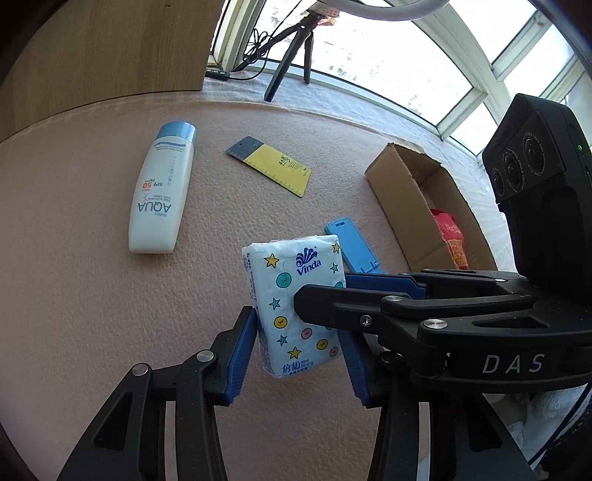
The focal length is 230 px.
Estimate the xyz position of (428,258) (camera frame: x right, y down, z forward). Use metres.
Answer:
(0.147, 0.007, 0.226)

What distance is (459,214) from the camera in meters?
0.32

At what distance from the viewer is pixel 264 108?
0.29 metres

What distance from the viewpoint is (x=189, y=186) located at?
188mm

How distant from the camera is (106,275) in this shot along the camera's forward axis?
0.413 feet

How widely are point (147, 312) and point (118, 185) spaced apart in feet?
0.41

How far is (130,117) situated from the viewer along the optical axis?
0.20m

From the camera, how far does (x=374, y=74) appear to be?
19.08 inches

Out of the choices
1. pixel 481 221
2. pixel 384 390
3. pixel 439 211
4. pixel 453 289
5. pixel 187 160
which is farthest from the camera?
pixel 481 221

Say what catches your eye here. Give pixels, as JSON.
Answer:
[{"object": "red packet", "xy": [449, 236]}]

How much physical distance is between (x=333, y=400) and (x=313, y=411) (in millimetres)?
19

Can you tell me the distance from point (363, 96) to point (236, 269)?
0.61 metres

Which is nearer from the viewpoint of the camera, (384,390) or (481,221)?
(384,390)

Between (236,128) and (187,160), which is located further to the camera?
(236,128)

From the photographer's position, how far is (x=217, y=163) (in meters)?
0.21

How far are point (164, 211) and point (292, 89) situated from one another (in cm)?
39.3

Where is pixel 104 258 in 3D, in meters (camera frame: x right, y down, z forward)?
(-0.150, 0.005, 0.130)

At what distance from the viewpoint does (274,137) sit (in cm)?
26.9
